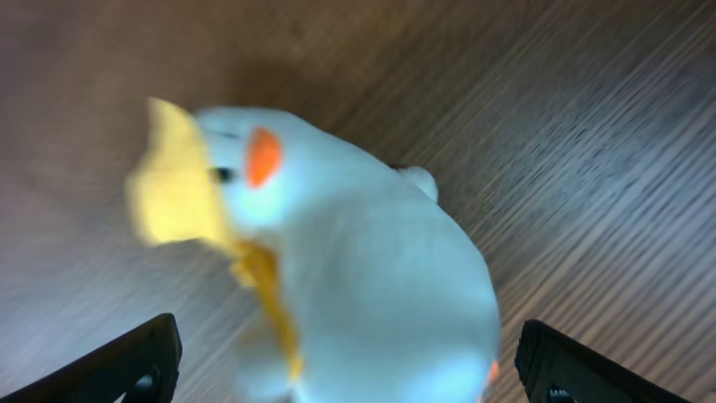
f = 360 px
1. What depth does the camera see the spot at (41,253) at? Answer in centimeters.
It's about 15.1 cm away.
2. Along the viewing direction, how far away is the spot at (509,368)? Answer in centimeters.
About 17.3 cm.
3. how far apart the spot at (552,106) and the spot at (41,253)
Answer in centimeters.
Straight line: 22.8 cm.
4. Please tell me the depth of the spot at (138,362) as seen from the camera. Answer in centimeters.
7.6 cm or so.
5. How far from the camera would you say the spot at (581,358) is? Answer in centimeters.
7.1 cm, roughly.
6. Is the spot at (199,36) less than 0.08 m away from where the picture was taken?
no
